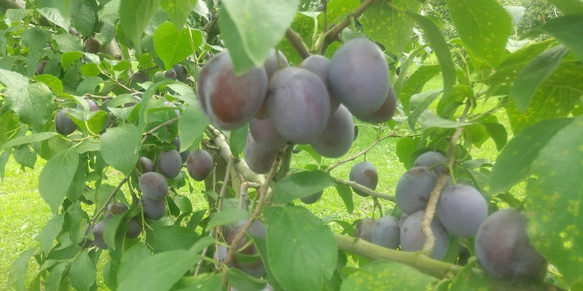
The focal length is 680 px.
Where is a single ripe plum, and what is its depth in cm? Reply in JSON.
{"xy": [229, 92], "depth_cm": 37.4}
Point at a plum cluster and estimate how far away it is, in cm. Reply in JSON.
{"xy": [298, 100], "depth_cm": 37.4}
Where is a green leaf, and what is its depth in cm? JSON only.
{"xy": [439, 52], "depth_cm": 42.6}
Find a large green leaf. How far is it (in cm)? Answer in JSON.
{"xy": [522, 154], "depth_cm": 39.0}
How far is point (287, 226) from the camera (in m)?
0.41
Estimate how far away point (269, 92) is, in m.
0.39
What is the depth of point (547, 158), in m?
0.33
